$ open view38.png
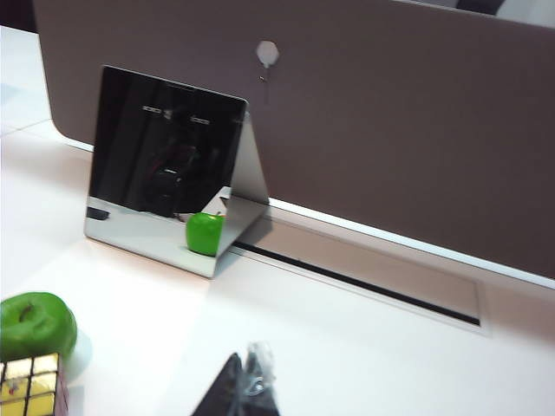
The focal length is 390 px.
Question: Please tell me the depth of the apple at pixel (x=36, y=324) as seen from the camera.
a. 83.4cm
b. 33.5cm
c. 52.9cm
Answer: b

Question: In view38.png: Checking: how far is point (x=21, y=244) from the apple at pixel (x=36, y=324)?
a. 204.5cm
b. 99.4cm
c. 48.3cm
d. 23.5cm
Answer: d

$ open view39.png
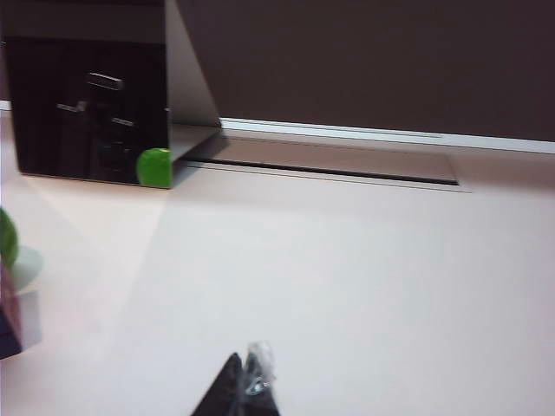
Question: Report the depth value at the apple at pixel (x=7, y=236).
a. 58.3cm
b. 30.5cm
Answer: b

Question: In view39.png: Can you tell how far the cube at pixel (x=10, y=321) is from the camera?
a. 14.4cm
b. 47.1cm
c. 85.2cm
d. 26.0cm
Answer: d

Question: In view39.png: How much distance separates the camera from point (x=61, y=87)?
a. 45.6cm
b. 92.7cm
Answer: a

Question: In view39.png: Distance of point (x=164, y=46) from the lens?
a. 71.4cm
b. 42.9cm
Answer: b

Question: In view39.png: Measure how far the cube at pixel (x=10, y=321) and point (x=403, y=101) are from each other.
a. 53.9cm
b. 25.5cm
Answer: a

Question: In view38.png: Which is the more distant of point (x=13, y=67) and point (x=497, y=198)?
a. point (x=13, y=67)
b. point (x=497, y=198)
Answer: a

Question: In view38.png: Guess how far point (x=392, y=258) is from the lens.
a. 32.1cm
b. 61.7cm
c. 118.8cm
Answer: b

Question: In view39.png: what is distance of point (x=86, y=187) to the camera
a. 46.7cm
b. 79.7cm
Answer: a

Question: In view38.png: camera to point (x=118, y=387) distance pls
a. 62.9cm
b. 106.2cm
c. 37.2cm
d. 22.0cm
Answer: c

